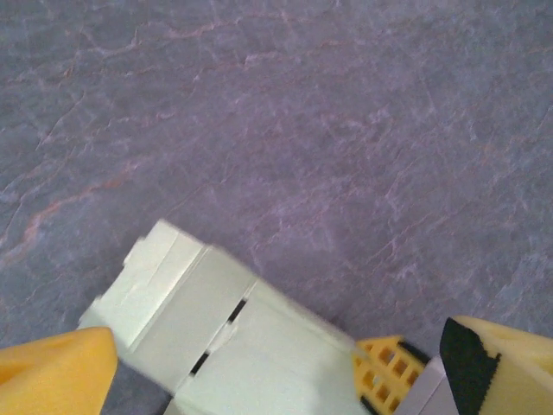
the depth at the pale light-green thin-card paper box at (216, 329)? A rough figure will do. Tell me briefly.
It's roughly 24 centimeters from the lens.
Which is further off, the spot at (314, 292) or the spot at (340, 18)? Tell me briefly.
The spot at (340, 18) is farther.
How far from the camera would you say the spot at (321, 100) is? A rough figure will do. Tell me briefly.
Maybe 32 centimeters.
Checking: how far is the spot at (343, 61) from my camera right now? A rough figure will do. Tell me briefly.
Maybe 34 centimeters.
